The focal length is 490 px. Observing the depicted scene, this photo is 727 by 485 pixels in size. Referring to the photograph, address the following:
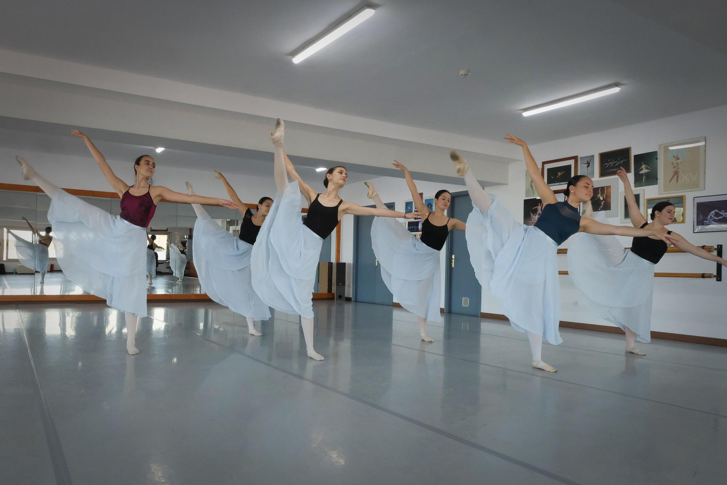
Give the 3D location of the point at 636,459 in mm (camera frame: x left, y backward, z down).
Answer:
(-1184, -2146, 941)

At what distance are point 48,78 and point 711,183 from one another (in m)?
7.41

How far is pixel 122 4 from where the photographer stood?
382 centimetres

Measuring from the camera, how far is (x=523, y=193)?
314 inches

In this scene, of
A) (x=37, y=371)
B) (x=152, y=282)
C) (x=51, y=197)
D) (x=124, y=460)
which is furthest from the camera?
(x=152, y=282)

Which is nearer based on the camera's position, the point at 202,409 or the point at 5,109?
the point at 202,409

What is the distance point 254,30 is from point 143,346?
301 cm

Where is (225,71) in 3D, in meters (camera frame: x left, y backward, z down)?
(1.42, -5.12, -1.77)

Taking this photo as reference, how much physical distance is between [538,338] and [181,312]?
5.71 metres

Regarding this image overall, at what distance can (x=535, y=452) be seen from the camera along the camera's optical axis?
219 centimetres

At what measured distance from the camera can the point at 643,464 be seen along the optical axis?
2.10 meters

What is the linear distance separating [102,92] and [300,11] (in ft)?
8.50

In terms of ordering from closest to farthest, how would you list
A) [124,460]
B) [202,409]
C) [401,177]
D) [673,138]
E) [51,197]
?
1. [124,460]
2. [202,409]
3. [51,197]
4. [673,138]
5. [401,177]

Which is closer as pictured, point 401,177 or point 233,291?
point 233,291

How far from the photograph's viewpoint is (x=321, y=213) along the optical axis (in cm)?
424

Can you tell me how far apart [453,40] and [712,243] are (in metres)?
4.15

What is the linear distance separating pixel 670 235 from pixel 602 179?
2.56 m

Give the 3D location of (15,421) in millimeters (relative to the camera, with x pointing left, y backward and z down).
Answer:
(1703, -2420, 878)

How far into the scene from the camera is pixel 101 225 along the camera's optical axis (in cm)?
430

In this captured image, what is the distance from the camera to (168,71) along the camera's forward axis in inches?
203

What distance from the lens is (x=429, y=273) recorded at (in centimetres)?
563

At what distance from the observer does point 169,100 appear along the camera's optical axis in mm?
5430

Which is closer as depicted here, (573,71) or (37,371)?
(37,371)
